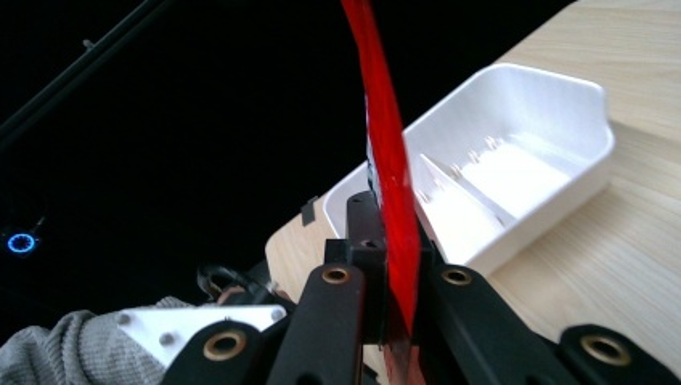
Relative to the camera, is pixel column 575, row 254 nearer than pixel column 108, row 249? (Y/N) Y
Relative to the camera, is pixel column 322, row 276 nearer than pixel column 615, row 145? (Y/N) Y
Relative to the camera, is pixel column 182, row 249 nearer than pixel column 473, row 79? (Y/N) N
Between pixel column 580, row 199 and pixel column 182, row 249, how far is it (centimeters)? 120.3
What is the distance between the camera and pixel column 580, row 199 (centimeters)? 29.7
